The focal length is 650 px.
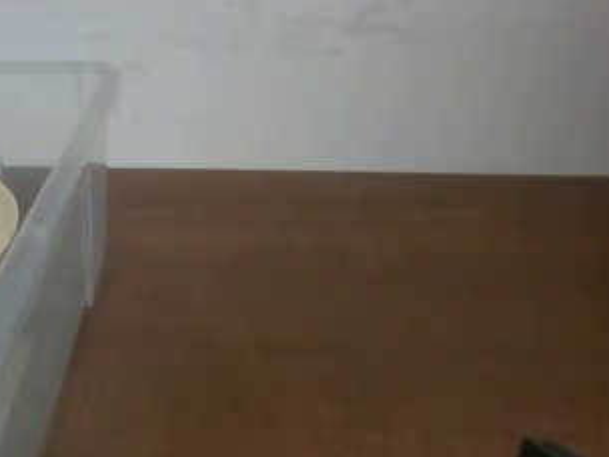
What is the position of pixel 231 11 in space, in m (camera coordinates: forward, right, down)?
(0.559, -0.063, -0.186)

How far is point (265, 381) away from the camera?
14.34 inches

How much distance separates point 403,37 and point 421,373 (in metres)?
0.32

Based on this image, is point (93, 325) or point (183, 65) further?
point (183, 65)

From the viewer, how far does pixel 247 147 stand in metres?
0.62

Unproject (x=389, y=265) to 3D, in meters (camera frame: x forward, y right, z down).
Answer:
(0.490, 0.058, 0.027)

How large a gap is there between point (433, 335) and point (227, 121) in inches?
11.36

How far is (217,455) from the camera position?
31.3 centimetres

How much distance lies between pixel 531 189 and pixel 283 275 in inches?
11.00

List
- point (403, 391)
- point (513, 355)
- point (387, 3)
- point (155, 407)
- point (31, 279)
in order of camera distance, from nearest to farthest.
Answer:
1. point (31, 279)
2. point (155, 407)
3. point (403, 391)
4. point (513, 355)
5. point (387, 3)

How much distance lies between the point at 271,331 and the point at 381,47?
0.983ft

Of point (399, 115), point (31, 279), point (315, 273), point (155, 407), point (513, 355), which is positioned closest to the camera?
point (31, 279)

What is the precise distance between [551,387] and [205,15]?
0.39 metres

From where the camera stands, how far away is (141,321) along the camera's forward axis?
400 mm

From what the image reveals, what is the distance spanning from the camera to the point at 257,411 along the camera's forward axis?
0.34m

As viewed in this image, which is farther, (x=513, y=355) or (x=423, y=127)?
(x=423, y=127)

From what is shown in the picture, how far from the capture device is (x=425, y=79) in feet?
2.00

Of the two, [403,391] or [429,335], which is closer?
[403,391]

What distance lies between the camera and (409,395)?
369 mm

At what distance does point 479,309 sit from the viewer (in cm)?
45.1

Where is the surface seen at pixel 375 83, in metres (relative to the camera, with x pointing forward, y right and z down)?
(0.605, 0.060, -0.129)

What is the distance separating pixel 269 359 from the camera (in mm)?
382

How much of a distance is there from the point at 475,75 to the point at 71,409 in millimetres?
455
